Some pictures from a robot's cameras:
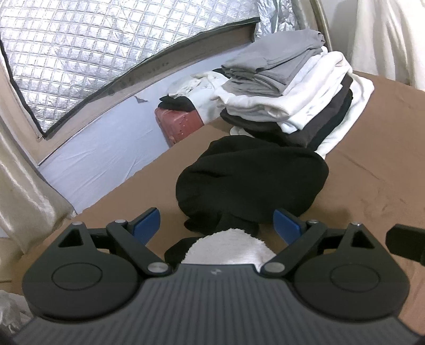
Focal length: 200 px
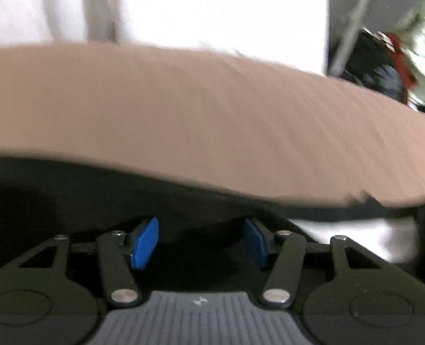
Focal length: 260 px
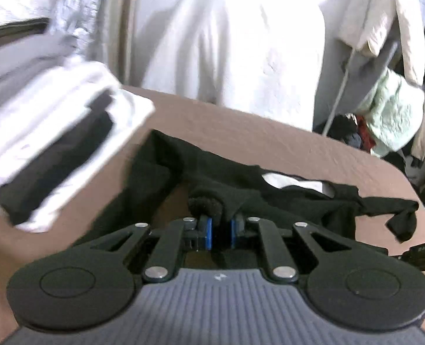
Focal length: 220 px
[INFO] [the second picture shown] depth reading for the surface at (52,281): 59 millimetres
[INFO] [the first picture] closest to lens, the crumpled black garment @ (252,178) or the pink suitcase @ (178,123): The crumpled black garment
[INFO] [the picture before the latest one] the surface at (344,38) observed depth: 619 millimetres
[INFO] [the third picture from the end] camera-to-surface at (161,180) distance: 548 millimetres
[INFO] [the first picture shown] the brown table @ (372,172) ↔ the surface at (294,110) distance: 223 millimetres
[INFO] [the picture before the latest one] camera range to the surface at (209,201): 148 millimetres
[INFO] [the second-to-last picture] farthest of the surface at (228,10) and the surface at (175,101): The surface at (228,10)
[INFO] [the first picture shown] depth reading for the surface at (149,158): 948 millimetres
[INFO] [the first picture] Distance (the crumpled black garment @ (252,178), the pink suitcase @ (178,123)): 442 millimetres
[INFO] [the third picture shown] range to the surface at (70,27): 773 millimetres
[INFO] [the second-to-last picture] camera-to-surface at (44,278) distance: 60 millimetres
